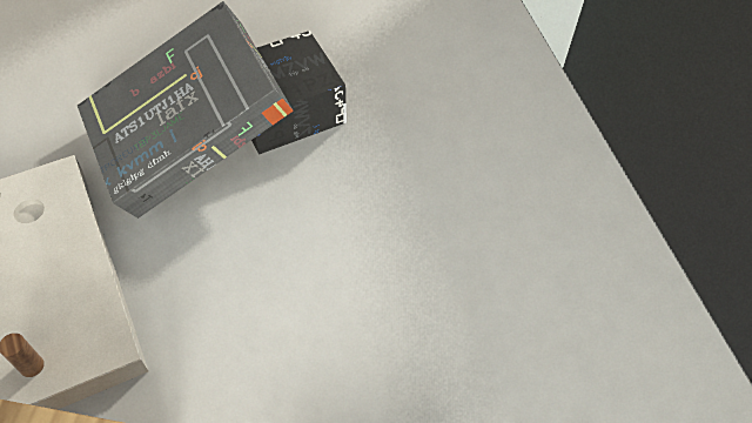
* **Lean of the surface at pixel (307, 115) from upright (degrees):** 0 deg
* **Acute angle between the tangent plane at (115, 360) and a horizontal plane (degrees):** 0 deg
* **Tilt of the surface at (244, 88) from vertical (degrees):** 67 deg
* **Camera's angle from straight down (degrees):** 35 deg
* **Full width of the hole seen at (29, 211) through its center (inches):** 0.6 inches
